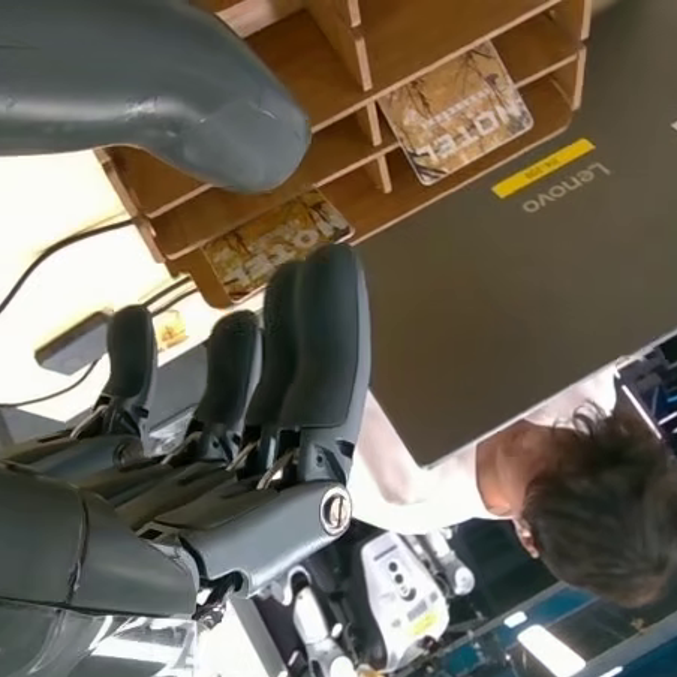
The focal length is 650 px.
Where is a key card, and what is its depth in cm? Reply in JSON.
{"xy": [274, 244], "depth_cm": 25.9}
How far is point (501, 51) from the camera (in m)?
0.281
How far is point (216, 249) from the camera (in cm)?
26.5
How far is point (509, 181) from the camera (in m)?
0.432
